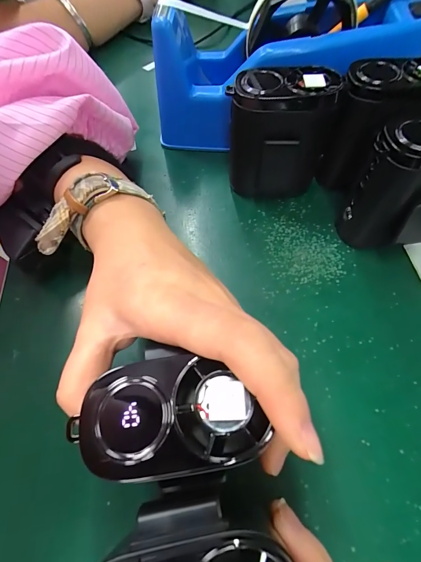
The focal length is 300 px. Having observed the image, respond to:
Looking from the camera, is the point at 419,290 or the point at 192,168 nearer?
the point at 419,290

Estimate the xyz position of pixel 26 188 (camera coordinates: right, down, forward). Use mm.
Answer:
(-129, -65, 207)

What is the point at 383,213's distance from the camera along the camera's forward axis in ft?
0.627

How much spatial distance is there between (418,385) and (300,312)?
3.10 inches

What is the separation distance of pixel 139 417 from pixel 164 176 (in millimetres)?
219

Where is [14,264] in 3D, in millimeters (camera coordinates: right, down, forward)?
(-130, -11, 196)

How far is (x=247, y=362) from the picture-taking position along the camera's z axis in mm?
92

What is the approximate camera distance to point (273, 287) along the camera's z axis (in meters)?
0.209

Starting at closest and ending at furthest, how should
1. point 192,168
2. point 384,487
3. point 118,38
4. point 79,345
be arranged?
1. point 79,345
2. point 384,487
3. point 192,168
4. point 118,38

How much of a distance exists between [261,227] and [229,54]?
16.4 centimetres

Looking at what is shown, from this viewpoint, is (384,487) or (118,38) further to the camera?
(118,38)

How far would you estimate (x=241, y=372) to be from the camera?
9.3 cm

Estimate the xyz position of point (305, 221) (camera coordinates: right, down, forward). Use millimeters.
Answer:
(76, -47, 235)

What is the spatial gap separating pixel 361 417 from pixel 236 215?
16.4 cm

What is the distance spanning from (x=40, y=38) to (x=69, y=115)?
0.051 m

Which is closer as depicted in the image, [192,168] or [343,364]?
[343,364]

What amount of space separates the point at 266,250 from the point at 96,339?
140mm

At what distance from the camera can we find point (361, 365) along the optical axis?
0.183 metres

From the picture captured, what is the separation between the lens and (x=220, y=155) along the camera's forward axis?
273 millimetres

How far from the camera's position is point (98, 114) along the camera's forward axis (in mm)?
203

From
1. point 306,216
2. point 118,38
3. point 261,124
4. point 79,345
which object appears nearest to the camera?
point 79,345

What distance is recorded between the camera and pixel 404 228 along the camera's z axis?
7.36 inches

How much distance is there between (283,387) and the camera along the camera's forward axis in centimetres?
8.7
